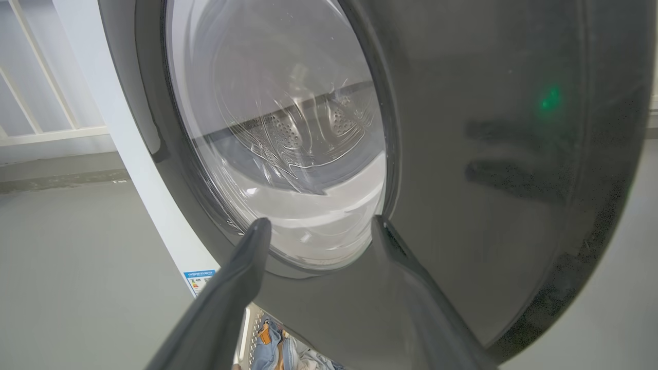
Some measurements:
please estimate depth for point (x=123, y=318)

It's 575 millimeters away.

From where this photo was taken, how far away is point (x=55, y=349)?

Roughly 512 millimeters.

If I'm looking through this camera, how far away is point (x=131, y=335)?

I'd say 538 millimeters.

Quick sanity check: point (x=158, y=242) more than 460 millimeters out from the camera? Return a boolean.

true

